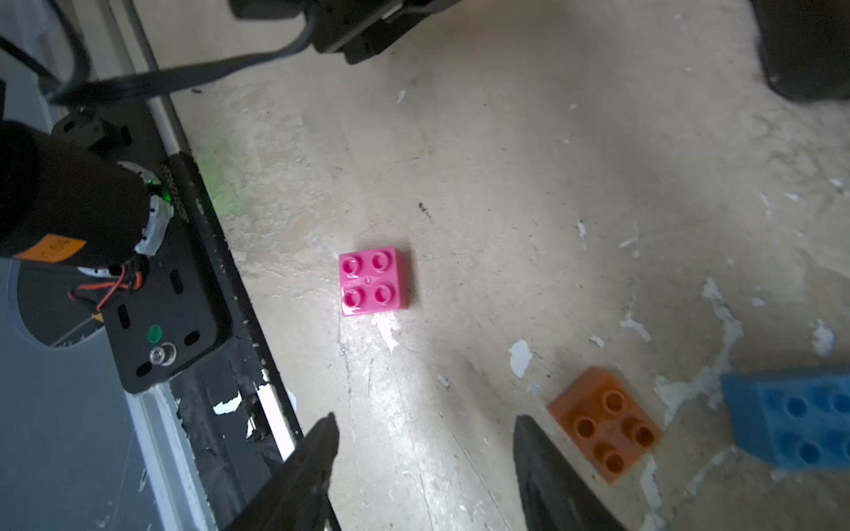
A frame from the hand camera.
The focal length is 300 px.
If the wrist camera were aimed at the orange brick near (609, 426), which way should it pan to aim at the blue brick near (774, 393), left or right?
[A] left
[B] right
=> B
In the camera image, which one lacks the other on its right side: the pink lego brick near (373, 292) or the orange brick near (609, 426)?
[A] the pink lego brick
[B] the orange brick
=> B
Sweeping a ruler's edge top-to-bottom across the picture, which object does it meet first, the pink lego brick near (373, 292) or the blue brick near (774, 393)?
[A] the pink lego brick
[B] the blue brick
=> A
Does dragging the blue brick near (774, 393) leftward take it away from the middle of the image?
[A] no
[B] yes
=> A
In pixel coordinates where y counts downward from the top row, which of the pink lego brick near (373, 292) or the orange brick near (609, 426) has the smaller y value?
[A] the pink lego brick
[B] the orange brick
=> A
